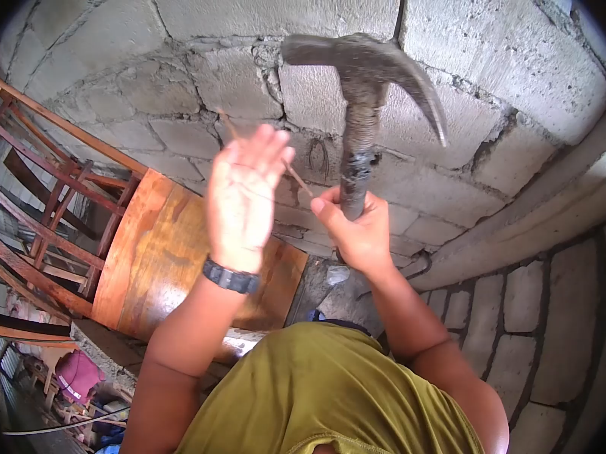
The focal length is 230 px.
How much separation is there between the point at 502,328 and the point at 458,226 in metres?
0.390

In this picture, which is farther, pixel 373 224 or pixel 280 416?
pixel 373 224

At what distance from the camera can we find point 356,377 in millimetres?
230

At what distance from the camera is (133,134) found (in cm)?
71.0

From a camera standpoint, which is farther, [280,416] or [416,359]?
[416,359]

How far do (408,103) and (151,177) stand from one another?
3.676 feet

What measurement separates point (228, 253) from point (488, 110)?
0.449 metres

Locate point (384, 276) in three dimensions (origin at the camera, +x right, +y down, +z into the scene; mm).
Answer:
(105, 63, 285)

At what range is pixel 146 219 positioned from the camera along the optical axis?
3.079 feet

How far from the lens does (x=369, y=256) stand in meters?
0.265

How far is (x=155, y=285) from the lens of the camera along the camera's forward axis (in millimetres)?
943

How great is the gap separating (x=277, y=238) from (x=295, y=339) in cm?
101.0

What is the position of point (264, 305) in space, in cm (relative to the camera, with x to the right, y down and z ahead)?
(-24.1, 49.0, 138.8)

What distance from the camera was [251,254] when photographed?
0.269 m

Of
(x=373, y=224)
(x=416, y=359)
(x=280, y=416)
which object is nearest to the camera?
(x=280, y=416)

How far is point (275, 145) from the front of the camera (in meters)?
0.273

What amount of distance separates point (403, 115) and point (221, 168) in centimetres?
32.4

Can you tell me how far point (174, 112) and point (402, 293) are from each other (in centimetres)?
69.8

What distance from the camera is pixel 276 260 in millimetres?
1429

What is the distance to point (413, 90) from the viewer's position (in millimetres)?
112

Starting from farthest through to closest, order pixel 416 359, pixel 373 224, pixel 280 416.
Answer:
1. pixel 416 359
2. pixel 373 224
3. pixel 280 416

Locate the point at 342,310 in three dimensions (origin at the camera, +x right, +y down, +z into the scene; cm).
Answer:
(25.1, 53.1, 140.2)
